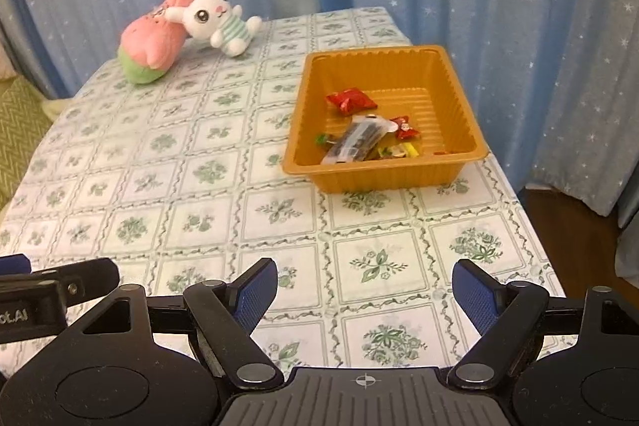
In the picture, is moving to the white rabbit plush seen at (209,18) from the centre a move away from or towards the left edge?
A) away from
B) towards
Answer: B
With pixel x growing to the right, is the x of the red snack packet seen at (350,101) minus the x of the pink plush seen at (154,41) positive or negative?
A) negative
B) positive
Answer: B
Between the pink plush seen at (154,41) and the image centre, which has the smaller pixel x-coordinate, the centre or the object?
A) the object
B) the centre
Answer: A
